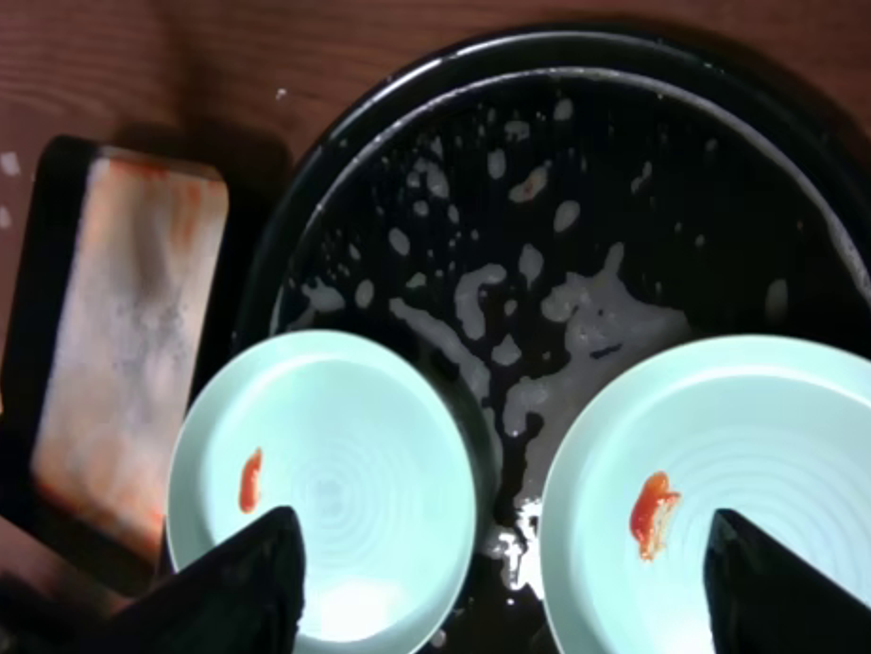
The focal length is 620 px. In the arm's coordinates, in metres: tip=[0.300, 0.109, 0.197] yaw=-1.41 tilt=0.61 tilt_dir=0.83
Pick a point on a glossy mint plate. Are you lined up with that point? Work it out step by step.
Glossy mint plate: pixel (790, 435)
Spot straight below the gripper: (671, 434)
Offset right in the picture ≈ 0.047 m
Offset up in the picture ≈ 0.003 m
Picture right, in the arm's axes = (cos(yaw), sin(yaw)) = (cos(-1.41), sin(-1.41)) = (0.160, -0.987)
Picture up, in the arm's axes = (-sin(yaw), cos(yaw)) = (0.987, 0.160)
Move = offset right * picture right + offset up * picture up = 0.047 * (0.160, -0.987) + 0.003 * (0.987, 0.160) = (0.010, -0.046) m
Target = tip + move = (0.300, 0.109) + (0.010, -0.046) = (0.310, 0.063) m
Distance to move = sqrt(0.010^2 + (-0.046)^2) = 0.047 m
Lined up (within 0.02 m)? 0.047 >= 0.02, so no
